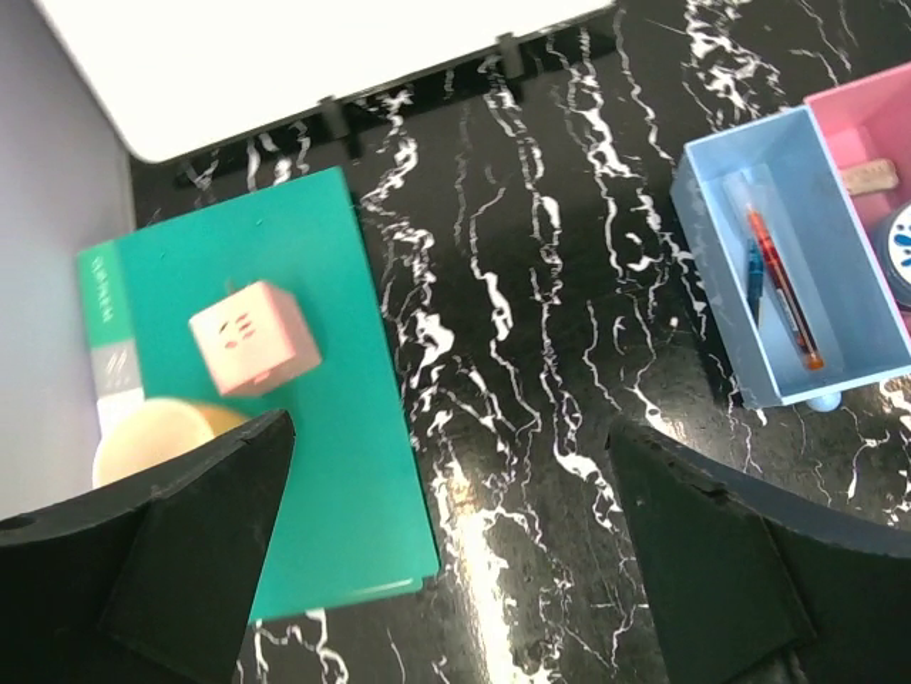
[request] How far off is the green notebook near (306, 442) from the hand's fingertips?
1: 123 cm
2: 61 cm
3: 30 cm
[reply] 3
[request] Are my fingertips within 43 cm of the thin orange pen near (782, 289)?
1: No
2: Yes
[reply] 2
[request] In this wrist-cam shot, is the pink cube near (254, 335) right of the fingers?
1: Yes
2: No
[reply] 2
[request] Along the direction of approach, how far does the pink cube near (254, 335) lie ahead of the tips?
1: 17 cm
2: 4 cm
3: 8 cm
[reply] 1
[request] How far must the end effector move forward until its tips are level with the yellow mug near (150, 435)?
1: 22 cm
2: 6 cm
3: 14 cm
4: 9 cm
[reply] 4
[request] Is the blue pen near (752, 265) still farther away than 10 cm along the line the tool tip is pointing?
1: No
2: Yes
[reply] 2
